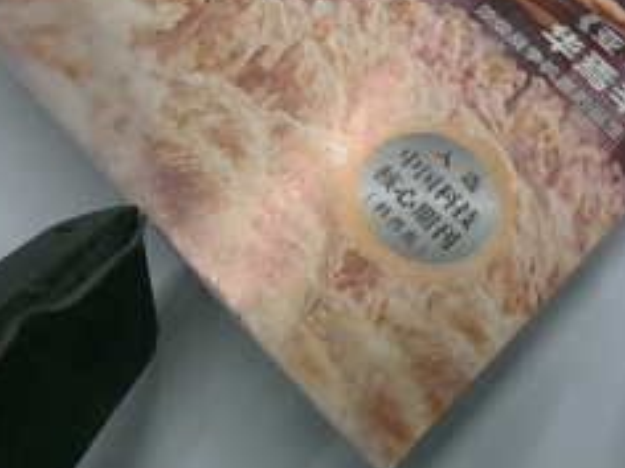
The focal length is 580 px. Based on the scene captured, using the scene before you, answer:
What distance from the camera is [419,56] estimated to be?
95 millimetres

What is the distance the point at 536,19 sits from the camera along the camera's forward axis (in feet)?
0.318

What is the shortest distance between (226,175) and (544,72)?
56 mm

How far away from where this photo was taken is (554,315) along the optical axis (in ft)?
0.371

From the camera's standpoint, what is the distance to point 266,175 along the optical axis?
0.090 metres

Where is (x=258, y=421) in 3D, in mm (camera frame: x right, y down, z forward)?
(-9, 33, 102)

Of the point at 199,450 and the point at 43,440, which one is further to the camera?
the point at 199,450

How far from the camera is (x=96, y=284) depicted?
75 mm

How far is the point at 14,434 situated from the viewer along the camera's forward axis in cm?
6.4

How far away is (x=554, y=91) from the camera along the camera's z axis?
0.092 m

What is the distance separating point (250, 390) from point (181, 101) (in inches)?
1.99

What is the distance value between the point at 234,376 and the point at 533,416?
0.057 metres

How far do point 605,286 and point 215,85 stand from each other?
0.290ft

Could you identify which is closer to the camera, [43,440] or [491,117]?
[43,440]

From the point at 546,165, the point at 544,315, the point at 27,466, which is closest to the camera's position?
the point at 27,466

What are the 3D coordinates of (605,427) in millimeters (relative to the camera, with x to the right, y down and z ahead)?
(57, 38, 105)

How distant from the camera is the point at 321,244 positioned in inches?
3.39

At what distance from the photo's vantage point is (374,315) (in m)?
0.083

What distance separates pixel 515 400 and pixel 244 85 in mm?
75

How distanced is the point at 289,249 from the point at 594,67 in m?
0.061

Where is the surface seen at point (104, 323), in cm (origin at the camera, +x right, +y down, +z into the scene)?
(-2.6, 1.1, 7.8)

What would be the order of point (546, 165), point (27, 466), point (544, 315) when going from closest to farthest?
point (27, 466) → point (546, 165) → point (544, 315)

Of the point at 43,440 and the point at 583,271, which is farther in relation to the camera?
the point at 583,271
